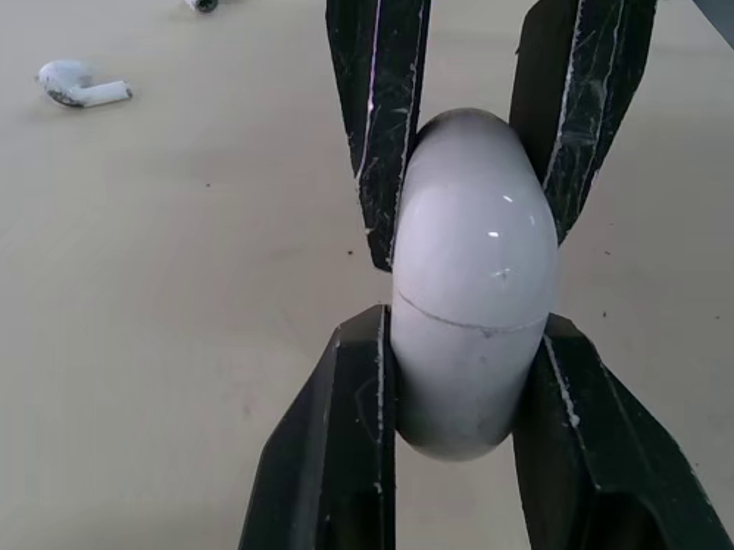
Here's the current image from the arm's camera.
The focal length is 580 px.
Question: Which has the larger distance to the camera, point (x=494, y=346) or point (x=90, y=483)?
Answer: Point (x=90, y=483).

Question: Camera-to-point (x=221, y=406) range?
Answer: About 13.1 cm.

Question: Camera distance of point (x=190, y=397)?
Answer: About 13.3 cm.

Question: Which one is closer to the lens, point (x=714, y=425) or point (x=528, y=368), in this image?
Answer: Point (x=528, y=368).

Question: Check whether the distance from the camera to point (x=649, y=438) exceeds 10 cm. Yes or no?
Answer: No.

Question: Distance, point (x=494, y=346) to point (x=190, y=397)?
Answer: About 8.8 cm.

